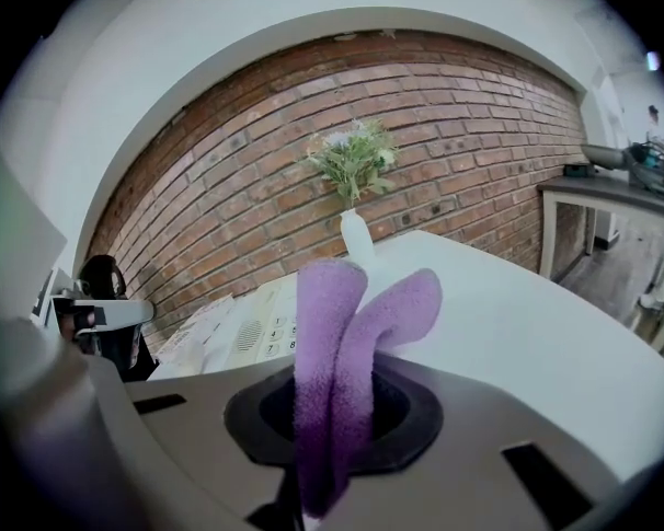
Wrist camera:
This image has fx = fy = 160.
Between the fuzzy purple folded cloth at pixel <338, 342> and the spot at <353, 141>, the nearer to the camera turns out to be the fuzzy purple folded cloth at pixel <338, 342>.
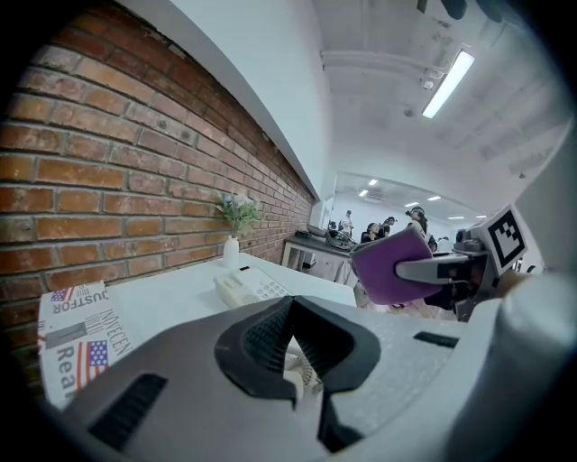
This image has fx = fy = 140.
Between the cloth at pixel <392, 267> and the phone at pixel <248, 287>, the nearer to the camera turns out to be the cloth.
